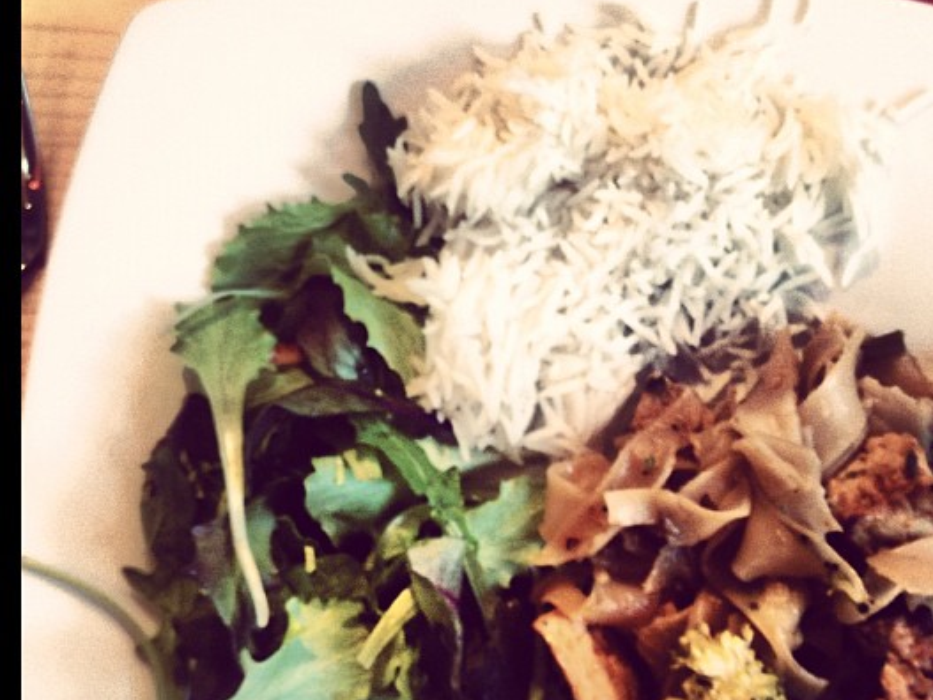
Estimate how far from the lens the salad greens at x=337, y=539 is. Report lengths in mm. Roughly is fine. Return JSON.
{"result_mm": 357}
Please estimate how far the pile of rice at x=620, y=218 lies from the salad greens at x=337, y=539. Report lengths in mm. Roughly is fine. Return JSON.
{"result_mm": 107}
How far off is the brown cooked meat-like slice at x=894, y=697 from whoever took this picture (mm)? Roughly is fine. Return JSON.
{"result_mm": 336}
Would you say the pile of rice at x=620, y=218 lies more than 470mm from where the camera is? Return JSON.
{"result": false}
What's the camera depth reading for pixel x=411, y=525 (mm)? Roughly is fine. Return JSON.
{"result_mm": 353}
